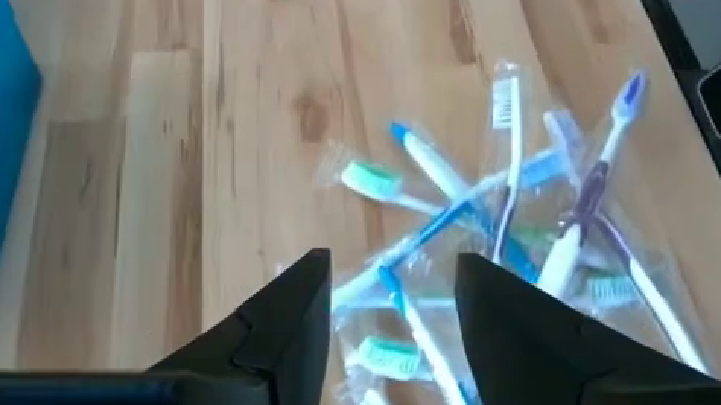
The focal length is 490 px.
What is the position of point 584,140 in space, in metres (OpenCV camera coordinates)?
(0.137, -0.038, 0.302)

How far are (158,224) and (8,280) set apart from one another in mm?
77

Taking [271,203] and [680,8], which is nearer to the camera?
[271,203]

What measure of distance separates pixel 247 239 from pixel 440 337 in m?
0.113

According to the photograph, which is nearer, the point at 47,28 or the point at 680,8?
the point at 47,28

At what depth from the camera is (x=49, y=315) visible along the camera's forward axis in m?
0.237

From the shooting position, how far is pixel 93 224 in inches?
10.12

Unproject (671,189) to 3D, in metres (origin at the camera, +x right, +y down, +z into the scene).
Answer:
(0.189, -0.008, 0.302)

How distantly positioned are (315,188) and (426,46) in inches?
4.99

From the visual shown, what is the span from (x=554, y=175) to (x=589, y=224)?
3.7 centimetres

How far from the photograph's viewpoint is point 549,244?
266mm

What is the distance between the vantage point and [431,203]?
0.280 meters

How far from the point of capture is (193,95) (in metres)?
0.294

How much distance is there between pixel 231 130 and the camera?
0.287 meters

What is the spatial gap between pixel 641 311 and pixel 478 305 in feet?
0.732

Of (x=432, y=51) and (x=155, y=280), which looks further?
(x=432, y=51)

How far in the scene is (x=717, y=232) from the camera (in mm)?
294

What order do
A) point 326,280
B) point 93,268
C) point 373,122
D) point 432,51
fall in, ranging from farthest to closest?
point 432,51, point 373,122, point 93,268, point 326,280

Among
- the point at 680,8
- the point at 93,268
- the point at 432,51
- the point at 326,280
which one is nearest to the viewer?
the point at 326,280

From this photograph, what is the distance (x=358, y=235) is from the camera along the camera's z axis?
0.270 meters

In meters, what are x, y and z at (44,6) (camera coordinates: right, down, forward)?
(-0.203, -0.126, 0.308)

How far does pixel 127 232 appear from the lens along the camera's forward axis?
258 millimetres

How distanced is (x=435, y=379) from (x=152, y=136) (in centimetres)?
20.4
